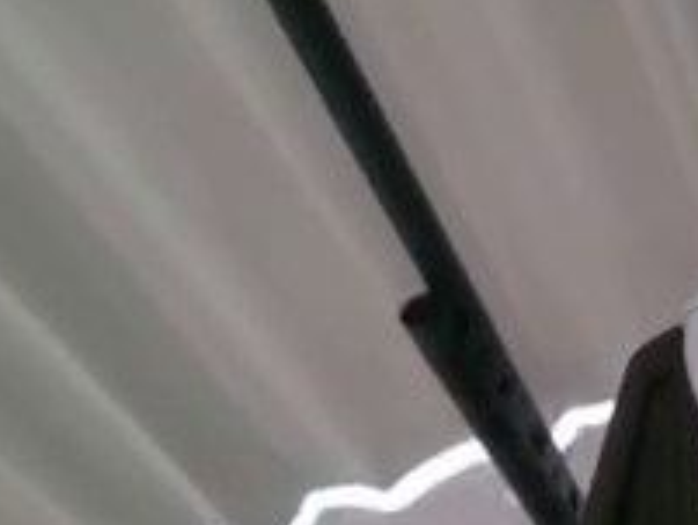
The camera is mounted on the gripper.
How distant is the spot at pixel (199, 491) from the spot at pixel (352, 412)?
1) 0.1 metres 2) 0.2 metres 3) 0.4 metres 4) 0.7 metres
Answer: 2)
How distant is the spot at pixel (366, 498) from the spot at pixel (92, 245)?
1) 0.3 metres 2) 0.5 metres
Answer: 2)
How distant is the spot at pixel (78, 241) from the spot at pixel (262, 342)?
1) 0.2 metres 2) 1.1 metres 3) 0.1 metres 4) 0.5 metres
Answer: 1)
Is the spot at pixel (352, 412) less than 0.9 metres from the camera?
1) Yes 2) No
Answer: 2)
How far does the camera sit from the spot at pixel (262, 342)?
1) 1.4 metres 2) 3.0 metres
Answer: 1)
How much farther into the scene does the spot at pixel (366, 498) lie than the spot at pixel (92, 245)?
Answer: 0.2 metres
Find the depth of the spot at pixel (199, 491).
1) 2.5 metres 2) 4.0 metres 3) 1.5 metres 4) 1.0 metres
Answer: 3)
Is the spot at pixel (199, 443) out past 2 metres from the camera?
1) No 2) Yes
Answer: 1)
